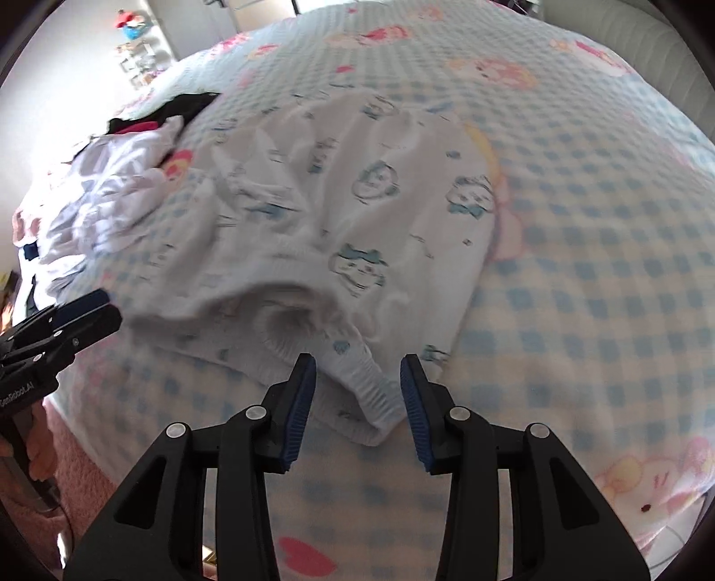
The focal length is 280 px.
- How far are the spot at pixel (186, 369) and the checked bedspread at (581, 277) from each other?
- 11.0 inches
- How far are the spot at pixel (521, 236) and the spot at pixel (543, 328) from each other?
- 2.8 inches
- How far are the spot at pixel (443, 481) and the spot at pixel (190, 359) from each other?
- 7.1 inches
- How far are the spot at pixel (401, 444) and the spot at pixel (174, 123) from each other?
- 23.0 inches
